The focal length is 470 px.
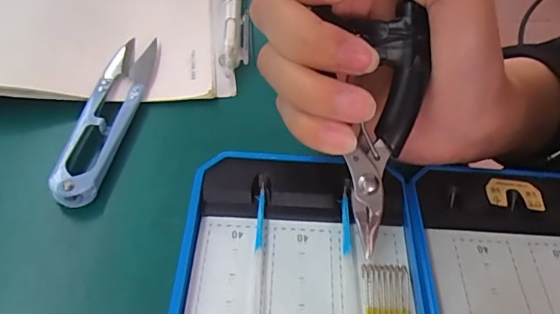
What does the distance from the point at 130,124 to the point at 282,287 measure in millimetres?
109

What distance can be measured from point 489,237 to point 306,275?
0.077 m

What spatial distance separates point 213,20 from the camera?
277mm

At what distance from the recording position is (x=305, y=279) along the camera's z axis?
178 mm

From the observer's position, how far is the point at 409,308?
0.171 m

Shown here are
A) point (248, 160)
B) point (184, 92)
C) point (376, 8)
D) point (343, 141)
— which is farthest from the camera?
point (184, 92)

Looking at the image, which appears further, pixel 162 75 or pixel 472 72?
pixel 162 75

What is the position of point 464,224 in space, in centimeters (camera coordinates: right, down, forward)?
(7.6, 2.8, 19.4)

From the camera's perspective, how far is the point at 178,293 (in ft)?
0.543

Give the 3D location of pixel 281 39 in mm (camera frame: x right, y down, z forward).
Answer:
(1, -41, 162)

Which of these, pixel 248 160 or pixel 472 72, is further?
pixel 248 160

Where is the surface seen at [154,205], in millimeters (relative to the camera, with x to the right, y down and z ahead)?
(-52, 20, 201)

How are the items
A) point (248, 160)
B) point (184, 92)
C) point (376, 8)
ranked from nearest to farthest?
point (376, 8), point (248, 160), point (184, 92)

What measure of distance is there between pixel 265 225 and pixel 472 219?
8.6 centimetres

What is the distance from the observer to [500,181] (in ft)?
0.669

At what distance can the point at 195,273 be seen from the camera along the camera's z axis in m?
0.177

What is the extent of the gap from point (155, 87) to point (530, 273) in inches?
7.38

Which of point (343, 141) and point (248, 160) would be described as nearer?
point (343, 141)

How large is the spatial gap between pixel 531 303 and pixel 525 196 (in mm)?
45

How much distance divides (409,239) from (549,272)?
55 millimetres

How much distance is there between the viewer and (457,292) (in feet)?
0.583

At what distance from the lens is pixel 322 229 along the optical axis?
0.627 feet

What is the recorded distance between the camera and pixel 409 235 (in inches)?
7.49
